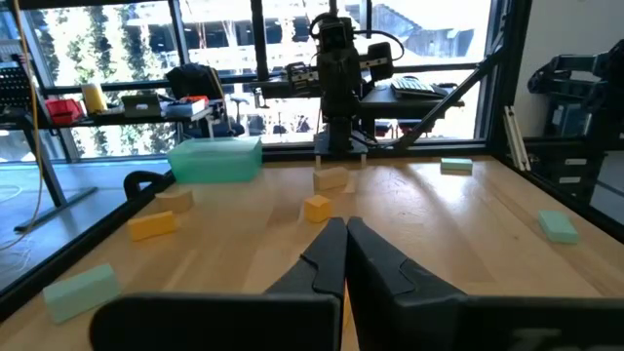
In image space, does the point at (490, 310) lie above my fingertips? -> No.
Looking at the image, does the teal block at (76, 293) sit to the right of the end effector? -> No.
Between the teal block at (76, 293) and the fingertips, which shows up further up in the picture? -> The fingertips.
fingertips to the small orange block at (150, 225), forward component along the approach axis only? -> 32.2 cm.
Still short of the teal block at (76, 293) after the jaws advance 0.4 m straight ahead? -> No.
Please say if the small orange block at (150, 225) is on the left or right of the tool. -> Left.
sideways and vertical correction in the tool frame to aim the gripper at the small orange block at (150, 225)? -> Left by 25.8 cm and down by 17.2 cm.
